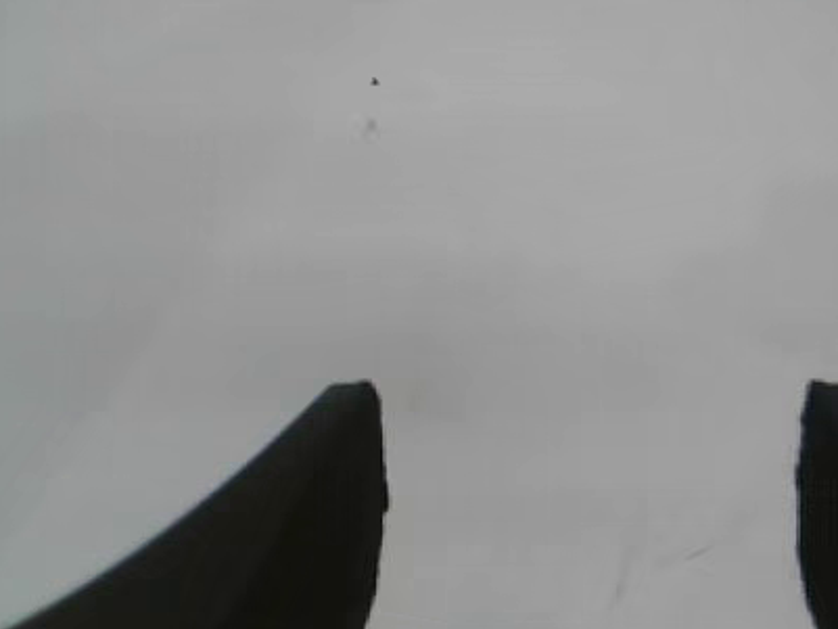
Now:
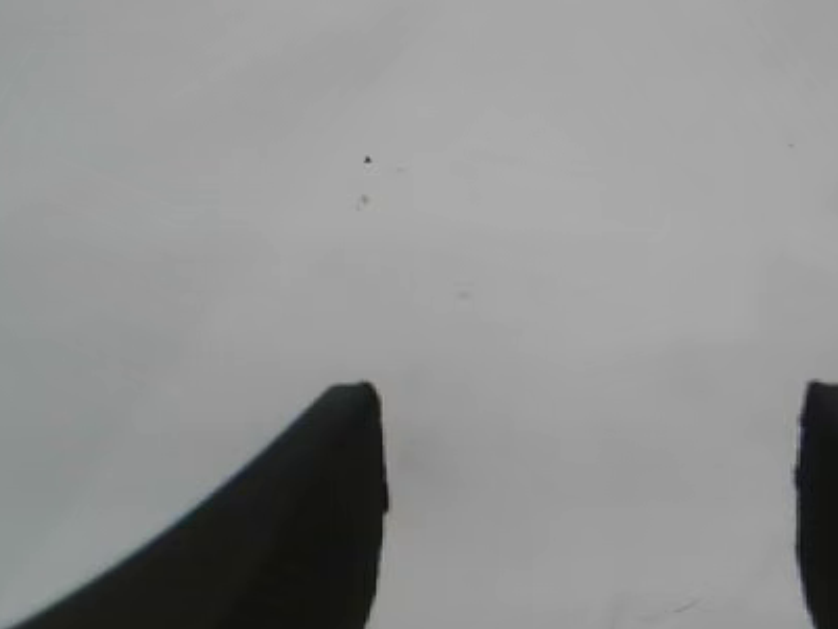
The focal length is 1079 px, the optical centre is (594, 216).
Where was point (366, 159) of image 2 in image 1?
[373, 82]
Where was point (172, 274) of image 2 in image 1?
[172, 201]
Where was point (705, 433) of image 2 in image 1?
[721, 373]
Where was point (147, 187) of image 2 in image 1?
[145, 108]
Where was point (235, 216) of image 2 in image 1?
[236, 140]
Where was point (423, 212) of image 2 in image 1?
[431, 137]
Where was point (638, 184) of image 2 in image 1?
[656, 110]
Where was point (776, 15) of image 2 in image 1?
out of view
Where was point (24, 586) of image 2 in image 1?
[27, 520]
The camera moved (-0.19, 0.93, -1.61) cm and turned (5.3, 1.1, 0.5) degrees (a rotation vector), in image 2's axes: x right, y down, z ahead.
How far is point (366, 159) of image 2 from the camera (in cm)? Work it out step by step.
In image 1: (373, 82)
Lens distortion: small
Corrected for the turn = (373, 82) rotated by (-5.3, -1.1, -0.5) degrees = (352, 184)
Parallax in y = 184 - 159 = 25 px
Pixels from centre = 184 - 216 = -32 px
Depth = (focal length * move down - pixels from centre * move ahead) / parallax = (1079 * 0.93 - (-32) * (-1.61)) / 25 = (1003.47 - 51.52) / 25 = 951.95 / 25 = 38.1 cm
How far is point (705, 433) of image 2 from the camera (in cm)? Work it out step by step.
In image 1: (721, 373)
Lens distortion: small
Corrected for the turn = (721, 373) rotated by (-5.3, -1.1, -0.5) degrees = (704, 475)
Parallax in y = 475 - 433 = 42 px
Pixels from centre = 475 - 216 = 259 px
Depth = (focal length * move down - pixels from centre * move ahead) / parallax = (1079 * 0.93 - 259 * (-1.61)) / 42 = (1003.47 - (-416.99)) / 42 = 1420.46 / 42 = 33.8 cm
